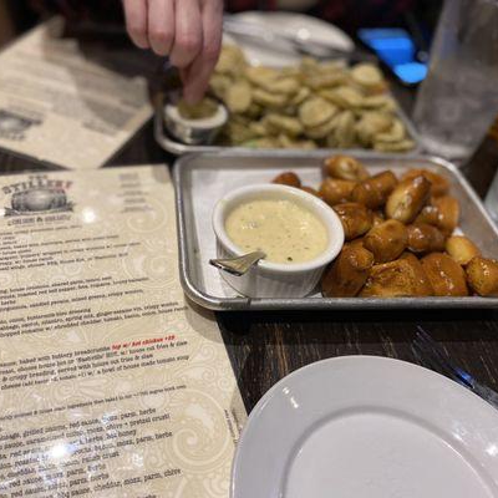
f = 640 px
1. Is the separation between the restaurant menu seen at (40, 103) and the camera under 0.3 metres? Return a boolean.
False
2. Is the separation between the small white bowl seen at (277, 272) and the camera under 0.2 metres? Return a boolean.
False
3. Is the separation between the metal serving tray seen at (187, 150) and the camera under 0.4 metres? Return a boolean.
False
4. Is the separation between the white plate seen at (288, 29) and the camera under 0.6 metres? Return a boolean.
False
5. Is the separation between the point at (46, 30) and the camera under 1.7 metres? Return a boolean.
True
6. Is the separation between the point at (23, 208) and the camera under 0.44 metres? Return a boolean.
False
